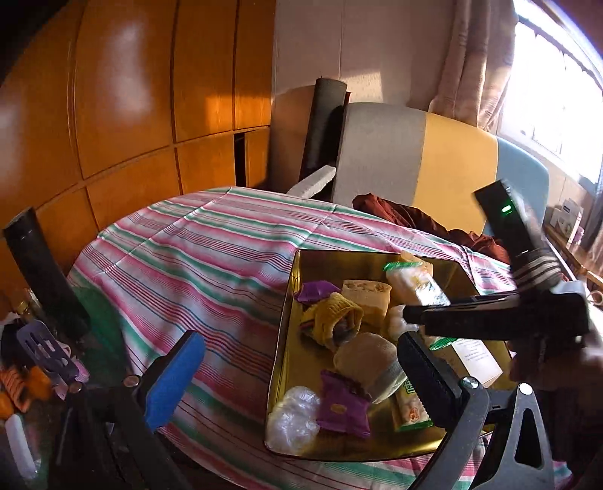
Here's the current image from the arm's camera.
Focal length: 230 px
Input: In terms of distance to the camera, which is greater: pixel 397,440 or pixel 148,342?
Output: Pixel 148,342.
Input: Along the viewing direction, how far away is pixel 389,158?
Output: Approximately 894 mm.
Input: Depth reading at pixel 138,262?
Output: Approximately 383 mm.
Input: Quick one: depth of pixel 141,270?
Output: Approximately 366 mm.
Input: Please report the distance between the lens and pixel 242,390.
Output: Approximately 215 mm.
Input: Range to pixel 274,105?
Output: Approximately 1171 mm.
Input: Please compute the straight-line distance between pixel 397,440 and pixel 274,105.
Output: Approximately 1546 mm.
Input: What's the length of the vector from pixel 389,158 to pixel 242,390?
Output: Approximately 1016 mm.
